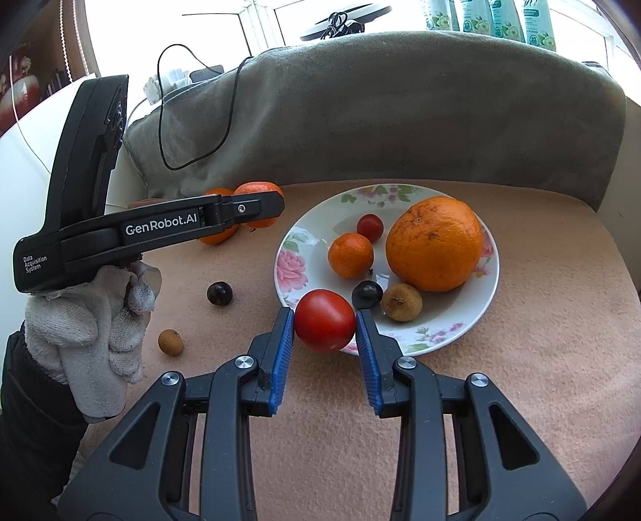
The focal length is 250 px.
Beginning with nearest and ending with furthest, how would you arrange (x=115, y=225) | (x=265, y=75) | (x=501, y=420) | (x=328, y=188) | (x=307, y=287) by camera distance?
(x=501, y=420), (x=115, y=225), (x=307, y=287), (x=265, y=75), (x=328, y=188)

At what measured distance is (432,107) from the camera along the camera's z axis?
198mm

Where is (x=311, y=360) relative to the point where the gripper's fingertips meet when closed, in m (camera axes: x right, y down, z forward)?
(-0.009, 0.040, 0.035)

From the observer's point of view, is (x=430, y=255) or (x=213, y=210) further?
(x=430, y=255)

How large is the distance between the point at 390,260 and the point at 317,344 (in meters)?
0.091

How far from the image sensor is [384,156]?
0.847ft

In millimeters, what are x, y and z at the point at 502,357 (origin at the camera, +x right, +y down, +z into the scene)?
(122, 71, 123)

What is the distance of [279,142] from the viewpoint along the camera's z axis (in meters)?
0.264

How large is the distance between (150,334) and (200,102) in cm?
29.5

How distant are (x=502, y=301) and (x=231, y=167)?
1.131 feet

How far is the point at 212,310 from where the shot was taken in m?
0.220

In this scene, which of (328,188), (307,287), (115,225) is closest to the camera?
(115,225)

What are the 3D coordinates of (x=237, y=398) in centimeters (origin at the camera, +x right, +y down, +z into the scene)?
(-2.4, 4.1, 5.9)

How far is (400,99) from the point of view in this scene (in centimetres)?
20.2

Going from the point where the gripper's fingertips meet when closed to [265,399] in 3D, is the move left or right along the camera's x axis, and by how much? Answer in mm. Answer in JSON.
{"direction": "left", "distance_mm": 18}

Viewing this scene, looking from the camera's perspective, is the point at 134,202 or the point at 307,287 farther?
the point at 134,202

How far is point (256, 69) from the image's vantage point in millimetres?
221

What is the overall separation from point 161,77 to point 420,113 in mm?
394

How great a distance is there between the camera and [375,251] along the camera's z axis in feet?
0.722

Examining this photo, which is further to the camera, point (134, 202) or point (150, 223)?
point (134, 202)

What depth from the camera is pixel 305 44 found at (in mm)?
201

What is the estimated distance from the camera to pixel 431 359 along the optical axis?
14.2 cm

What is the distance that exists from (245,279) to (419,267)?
0.167 m

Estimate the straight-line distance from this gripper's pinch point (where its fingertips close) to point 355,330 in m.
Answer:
0.021

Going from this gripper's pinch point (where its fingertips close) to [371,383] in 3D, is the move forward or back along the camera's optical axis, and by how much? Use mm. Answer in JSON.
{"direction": "back", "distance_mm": 55}

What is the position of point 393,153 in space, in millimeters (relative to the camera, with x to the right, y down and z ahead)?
(80, -111, 252)
